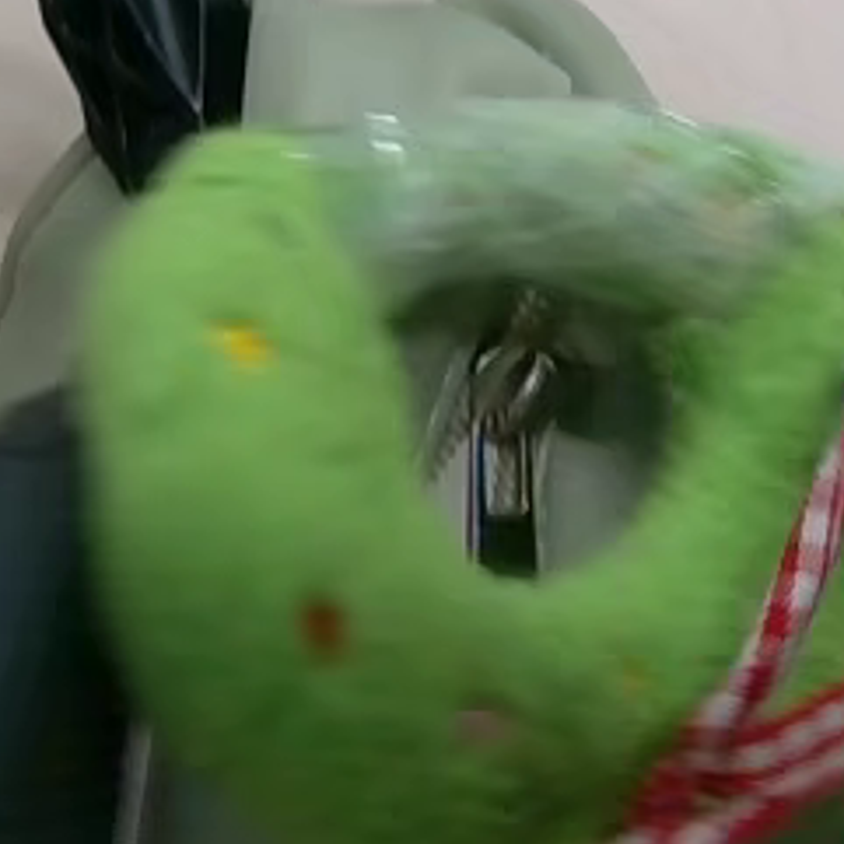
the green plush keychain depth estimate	6.8cm
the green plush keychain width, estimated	4.2cm
